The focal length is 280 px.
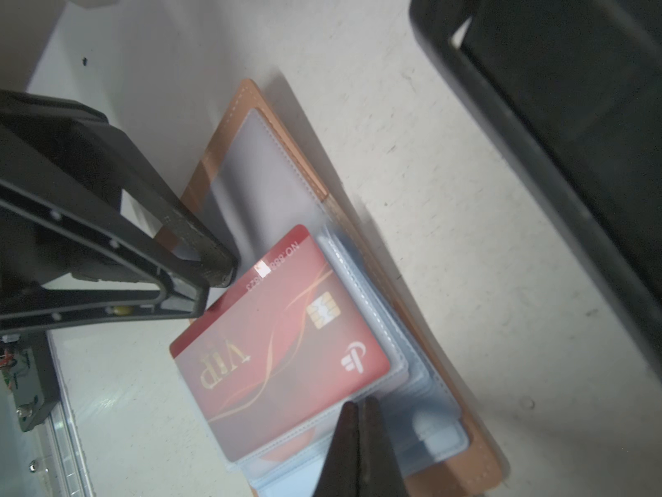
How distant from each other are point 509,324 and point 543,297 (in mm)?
11

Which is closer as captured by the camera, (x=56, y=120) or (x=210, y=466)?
(x=56, y=120)

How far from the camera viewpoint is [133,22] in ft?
0.587

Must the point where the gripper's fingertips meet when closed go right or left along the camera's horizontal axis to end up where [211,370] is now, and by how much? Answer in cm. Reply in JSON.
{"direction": "left", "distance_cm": 5.3}

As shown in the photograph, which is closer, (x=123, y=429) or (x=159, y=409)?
(x=159, y=409)

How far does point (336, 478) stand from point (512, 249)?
2.86 inches

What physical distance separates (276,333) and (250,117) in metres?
0.084

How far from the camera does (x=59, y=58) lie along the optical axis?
233 millimetres

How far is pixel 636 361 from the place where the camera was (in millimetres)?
66

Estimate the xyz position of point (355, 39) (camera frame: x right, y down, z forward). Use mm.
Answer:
(9, -71, 103)

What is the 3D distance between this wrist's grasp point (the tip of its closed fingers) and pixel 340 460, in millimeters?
27

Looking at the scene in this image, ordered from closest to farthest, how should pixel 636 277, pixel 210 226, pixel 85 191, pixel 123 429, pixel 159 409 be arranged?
pixel 636 277 → pixel 85 191 → pixel 210 226 → pixel 159 409 → pixel 123 429

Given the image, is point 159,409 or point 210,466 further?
point 159,409

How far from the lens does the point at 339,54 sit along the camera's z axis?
106 millimetres

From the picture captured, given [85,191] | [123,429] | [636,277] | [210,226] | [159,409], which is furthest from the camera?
[123,429]

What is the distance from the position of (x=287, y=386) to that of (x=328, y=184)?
7.2 cm

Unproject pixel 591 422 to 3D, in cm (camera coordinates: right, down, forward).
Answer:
(6.8, 4.3, 7.0)

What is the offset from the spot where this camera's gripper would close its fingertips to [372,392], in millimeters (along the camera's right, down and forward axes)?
(11, -9, -3)

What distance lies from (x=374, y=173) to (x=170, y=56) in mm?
142

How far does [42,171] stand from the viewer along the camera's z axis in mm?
89

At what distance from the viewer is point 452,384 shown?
0.283 feet

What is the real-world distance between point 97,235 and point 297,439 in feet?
0.324

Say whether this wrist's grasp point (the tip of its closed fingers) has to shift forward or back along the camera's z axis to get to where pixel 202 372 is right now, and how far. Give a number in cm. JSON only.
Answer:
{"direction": "forward", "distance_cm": 2.5}

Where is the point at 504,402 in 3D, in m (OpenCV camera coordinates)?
(0.051, 0.042, 0.079)

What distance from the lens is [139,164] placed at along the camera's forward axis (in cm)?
12.4

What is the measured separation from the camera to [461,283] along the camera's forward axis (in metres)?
0.085

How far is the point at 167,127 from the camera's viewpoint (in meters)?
0.160
